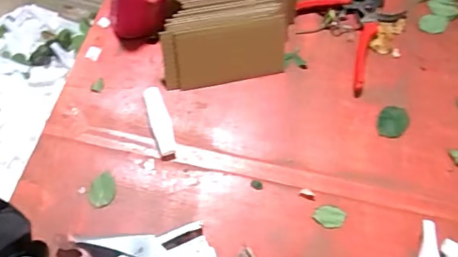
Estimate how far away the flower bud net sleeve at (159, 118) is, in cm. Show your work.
Edges: (149, 86), (170, 159)
Physical size ≈ 9.0 cm
Apparent size = √((170 - 149)² + (159 - 86)²) = 76 px
Focal length ≈ 480 px
Distance from the camera = focal length · physical size / apparent size = 480 · 9.0 / 76 = 56.8 cm
